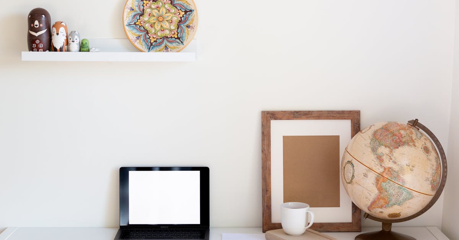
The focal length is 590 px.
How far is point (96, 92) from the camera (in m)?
1.965
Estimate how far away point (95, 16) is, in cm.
194.5
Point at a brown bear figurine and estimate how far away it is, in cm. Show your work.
Location: (39, 30)
Edge pixels: (39, 7), (39, 51)
Span in the image = 51 - 7 = 44 px
True span ~ 14.0 cm
Distance = focal length * true span / span in the image = 590 * 14.0 / 44 = 187.7 cm
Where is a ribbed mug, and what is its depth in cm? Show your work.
Location: (295, 217)
Edge pixels: (293, 202), (298, 235)
Span in the image = sqrt((298 - 293)**2 + (235 - 202)**2) = 33 px
True span ~ 10.5 cm
Distance = focal length * true span / span in the image = 590 * 10.5 / 33 = 187.7 cm
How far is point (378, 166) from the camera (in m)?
1.738
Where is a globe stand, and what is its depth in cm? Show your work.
Location: (384, 234)
Edge pixels: (355, 237), (415, 238)
Span in the image = sqrt((415 - 355)**2 + (238 - 237)**2) = 60 px
True span ~ 19.1 cm
Distance = focal length * true span / span in the image = 590 * 19.1 / 60 = 187.8 cm
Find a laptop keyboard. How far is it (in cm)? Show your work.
Location: (163, 233)
Edge pixels: (120, 235), (204, 233)
Span in the image = sqrt((204 - 120)**2 + (235 - 233)**2) = 84 px
True span ~ 27.7 cm
Distance = focal length * true span / span in the image = 590 * 27.7 / 84 = 194.6 cm
